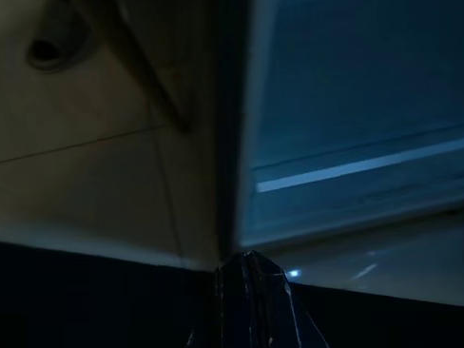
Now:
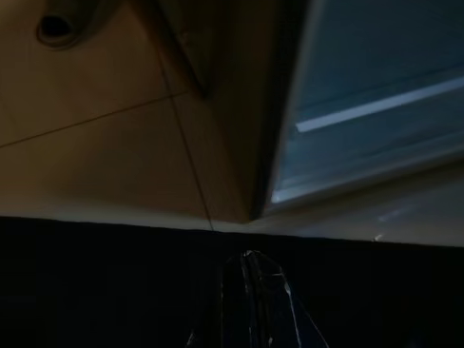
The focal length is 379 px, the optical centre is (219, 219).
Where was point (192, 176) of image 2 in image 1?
[167, 211]
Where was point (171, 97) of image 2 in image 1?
[154, 129]
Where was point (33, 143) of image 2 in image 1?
[14, 165]
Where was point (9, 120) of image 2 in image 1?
out of view
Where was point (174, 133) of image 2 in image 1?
[153, 166]
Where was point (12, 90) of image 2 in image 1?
out of view
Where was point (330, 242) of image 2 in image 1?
[297, 289]
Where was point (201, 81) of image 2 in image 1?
[182, 116]
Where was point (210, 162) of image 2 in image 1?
[186, 197]
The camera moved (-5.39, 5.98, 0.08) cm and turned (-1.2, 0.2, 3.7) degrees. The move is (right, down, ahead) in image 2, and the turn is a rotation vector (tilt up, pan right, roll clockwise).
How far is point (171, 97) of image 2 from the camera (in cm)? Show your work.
Match in image 1: (154, 129)
Lens distortion: small
Corrected for the turn = (154, 129) rotated by (1.2, -0.2, -3.7) degrees = (146, 125)
Parallax in y = 125 - 97 = 28 px
Pixels from centre = 125 - 219 = -94 px
Depth = (focal length * move down - pixels from centre * move ahead) / parallax = (379 * 5.98 - (-94) * 0.08) / 28 = (2266.42 - (-7.52)) / 28 = 2273.94 / 28 = 81.2 cm
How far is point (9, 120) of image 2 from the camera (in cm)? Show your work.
Match in image 1: out of view, so can't triangulate
Depth ≈ 82.3 cm
